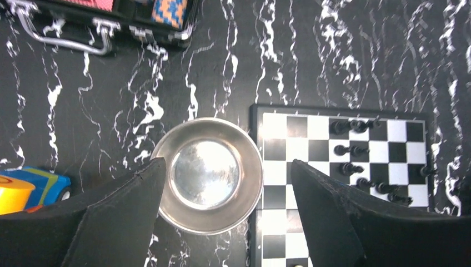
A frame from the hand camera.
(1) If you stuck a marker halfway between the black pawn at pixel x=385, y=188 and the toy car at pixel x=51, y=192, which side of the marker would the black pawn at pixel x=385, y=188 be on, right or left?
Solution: Right.
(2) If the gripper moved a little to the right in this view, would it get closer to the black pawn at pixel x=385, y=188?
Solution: Yes.
